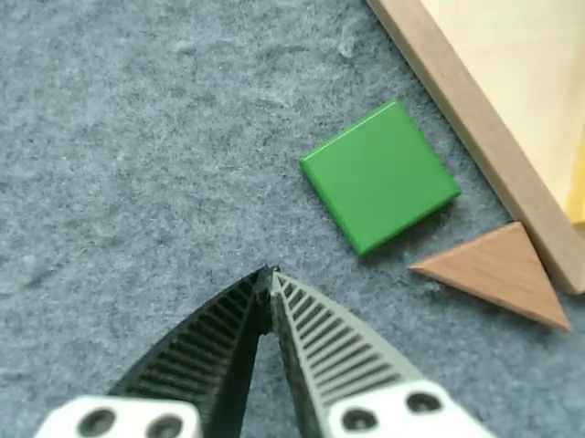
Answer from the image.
The estimated depth of the small triangle at [498, 273] from the camera is 11.7 cm.
A grasp on the green square at [378, 174] requires a jaw opening of about 3.5 cm.
